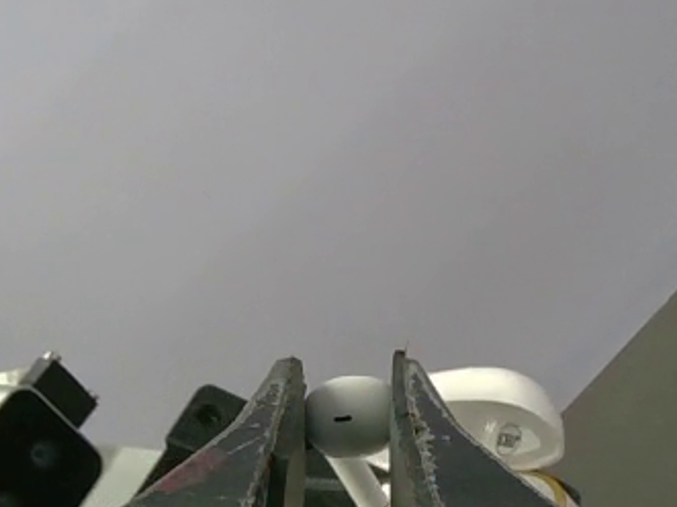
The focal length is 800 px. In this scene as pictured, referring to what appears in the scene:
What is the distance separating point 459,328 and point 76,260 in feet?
1.028

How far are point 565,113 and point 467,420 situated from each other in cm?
56.9

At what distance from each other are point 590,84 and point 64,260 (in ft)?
1.477

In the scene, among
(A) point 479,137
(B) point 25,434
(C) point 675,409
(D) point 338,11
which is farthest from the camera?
(A) point 479,137

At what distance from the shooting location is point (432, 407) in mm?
116

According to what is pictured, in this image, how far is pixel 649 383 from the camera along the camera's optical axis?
0.610 m

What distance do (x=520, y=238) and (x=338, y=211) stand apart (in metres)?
0.162

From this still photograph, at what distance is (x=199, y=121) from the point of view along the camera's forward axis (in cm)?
60.8

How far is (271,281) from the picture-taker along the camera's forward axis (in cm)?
63.9

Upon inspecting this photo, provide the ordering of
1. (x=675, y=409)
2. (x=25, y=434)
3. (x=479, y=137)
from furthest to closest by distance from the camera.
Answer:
(x=479, y=137)
(x=675, y=409)
(x=25, y=434)

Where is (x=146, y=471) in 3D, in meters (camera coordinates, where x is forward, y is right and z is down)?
(0.242, -0.058, 0.065)

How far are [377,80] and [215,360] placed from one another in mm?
255

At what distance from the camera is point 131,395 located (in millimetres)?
627

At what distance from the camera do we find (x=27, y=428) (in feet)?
0.763

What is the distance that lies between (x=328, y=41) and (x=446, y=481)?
56.6 cm

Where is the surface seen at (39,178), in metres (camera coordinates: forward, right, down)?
(0.588, -0.215, -0.054)

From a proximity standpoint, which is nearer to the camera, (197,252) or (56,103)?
(56,103)

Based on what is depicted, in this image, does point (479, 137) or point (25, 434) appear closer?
point (25, 434)

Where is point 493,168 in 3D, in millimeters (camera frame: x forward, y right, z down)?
(669, 130, -71)

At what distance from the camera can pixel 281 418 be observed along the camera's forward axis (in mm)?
111

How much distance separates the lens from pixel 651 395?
23.56 inches

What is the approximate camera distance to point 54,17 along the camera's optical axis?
22.58 inches

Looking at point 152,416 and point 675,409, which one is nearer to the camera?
point 675,409
